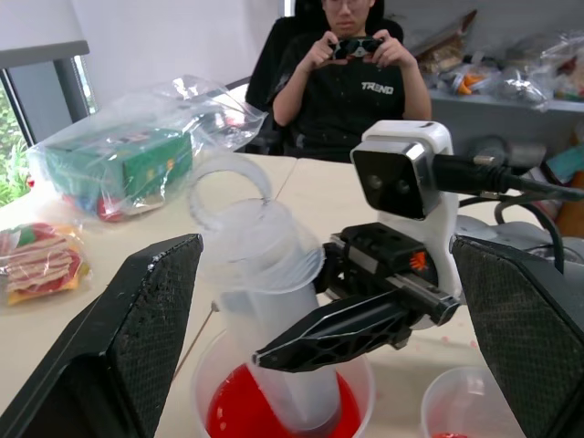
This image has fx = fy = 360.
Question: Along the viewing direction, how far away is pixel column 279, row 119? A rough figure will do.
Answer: ~112 cm

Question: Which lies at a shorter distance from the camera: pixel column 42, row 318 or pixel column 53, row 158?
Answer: pixel column 42, row 318

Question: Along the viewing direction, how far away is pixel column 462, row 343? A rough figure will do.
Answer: ~33 cm

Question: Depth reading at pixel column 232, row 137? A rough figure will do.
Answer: ~68 cm

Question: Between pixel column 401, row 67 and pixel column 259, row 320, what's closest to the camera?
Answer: pixel column 259, row 320

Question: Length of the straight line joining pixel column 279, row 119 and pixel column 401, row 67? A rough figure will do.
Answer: ~38 cm

